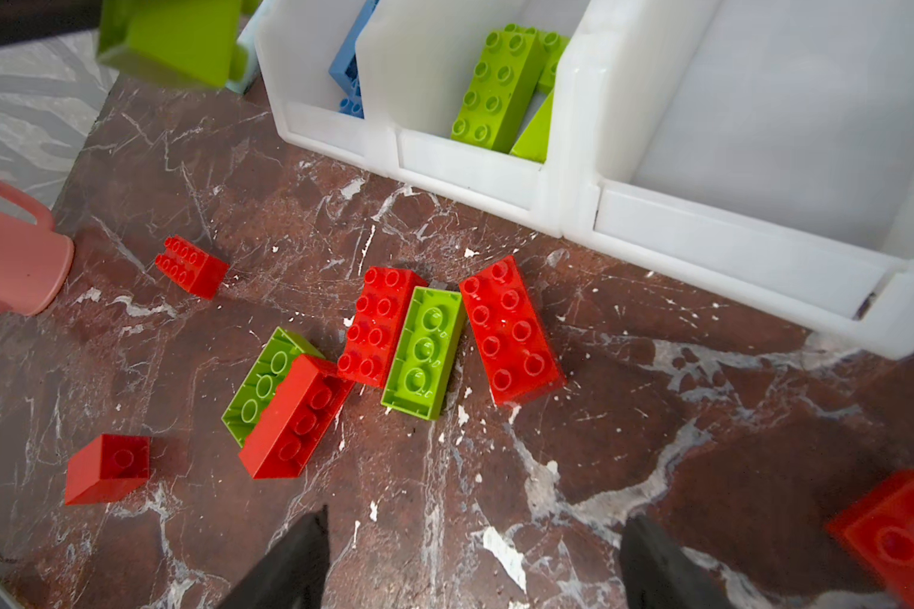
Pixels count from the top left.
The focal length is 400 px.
Would moving the gripper 13 centimeters in its pointing direction leave it still before the lime green brick at (513, 57)?

Yes.

How much does the wrist need to advance for the fingertips to be even with the red lego at (521, 367)?

9.0 centimeters.

Sideways distance, fingertips to the lime green brick at (513, 57)?

Right: 2.8 centimeters.

vertical offset of the lime green brick at (513, 57) from the tool axis in the gripper's frame?

Up: 10.0 centimeters.

How much do the fingers need to go left or right to get in line with the red lego at (521, 367)?

Right: 2.6 centimeters.

How much space is there between your fingertips and the green lego at (433, 324)?

13.7 centimeters.

